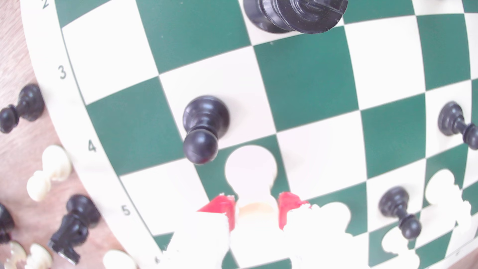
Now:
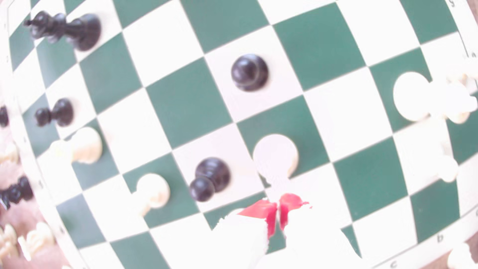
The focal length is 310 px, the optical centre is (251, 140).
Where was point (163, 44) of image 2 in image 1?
[393, 65]
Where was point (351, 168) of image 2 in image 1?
[468, 193]
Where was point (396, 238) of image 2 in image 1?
[466, 237]
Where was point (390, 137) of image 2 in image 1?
out of view
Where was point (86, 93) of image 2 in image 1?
[262, 97]
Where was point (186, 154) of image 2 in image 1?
[380, 184]
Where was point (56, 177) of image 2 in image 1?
[166, 204]
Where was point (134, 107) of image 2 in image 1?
[341, 131]
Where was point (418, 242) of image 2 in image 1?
[473, 239]
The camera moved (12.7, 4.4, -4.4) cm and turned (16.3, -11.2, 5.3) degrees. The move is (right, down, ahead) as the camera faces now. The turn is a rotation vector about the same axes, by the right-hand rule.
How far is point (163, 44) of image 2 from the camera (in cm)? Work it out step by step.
Same point in image 1: (393, 65)
Lens distortion: too large to triangulate
Depth ≈ 15.1 cm
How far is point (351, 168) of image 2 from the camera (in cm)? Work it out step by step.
Same point in image 1: (468, 193)
Lens distortion: too large to triangulate
Depth ≈ 15.2 cm
